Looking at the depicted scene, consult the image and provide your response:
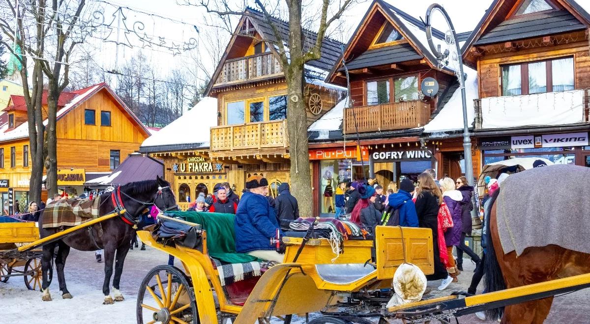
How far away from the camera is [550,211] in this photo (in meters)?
4.21

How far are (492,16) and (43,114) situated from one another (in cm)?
2825

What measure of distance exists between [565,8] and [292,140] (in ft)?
31.7

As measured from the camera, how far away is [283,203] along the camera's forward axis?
422 inches

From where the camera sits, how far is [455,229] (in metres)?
9.21

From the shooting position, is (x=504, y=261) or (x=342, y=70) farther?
(x=342, y=70)

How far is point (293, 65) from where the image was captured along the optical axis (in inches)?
501

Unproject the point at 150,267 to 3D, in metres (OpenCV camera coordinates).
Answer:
(-3.22, 2.36, 11.82)

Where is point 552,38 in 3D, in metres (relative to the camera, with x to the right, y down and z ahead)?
(7.78, -3.75, 16.02)

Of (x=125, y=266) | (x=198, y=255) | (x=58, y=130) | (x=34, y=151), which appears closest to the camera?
(x=198, y=255)

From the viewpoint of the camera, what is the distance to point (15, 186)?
3522cm

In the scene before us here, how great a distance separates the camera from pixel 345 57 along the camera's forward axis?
2042 cm

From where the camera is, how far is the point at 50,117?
18.8 meters

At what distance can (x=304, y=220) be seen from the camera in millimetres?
5211

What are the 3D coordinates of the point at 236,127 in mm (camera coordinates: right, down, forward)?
(-2451, -1437, 22297)

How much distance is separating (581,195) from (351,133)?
1535 centimetres

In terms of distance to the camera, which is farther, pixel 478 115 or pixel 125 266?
pixel 478 115

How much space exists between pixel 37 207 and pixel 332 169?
10925 mm

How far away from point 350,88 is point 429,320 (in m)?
17.6

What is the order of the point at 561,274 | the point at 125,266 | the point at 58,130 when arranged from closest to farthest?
the point at 561,274 → the point at 125,266 → the point at 58,130

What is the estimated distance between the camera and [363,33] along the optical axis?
19828 mm

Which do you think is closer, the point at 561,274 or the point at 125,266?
the point at 561,274

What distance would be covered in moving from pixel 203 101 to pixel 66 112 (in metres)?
9.23
